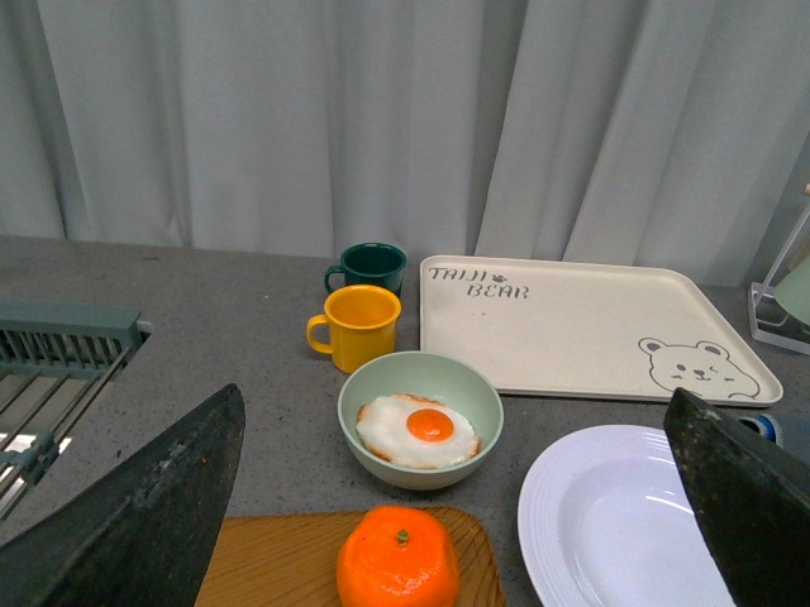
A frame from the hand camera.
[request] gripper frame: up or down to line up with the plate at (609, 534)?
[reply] Down.
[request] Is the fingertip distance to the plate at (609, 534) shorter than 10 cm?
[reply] No.
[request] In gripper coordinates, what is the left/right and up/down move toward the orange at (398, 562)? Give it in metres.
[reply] Left by 0.014 m, down by 0.200 m.
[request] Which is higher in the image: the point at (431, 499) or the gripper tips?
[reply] The gripper tips.
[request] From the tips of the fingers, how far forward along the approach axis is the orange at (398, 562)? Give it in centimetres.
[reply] Approx. 9.7 cm.
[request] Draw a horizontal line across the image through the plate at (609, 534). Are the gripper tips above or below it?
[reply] Above.
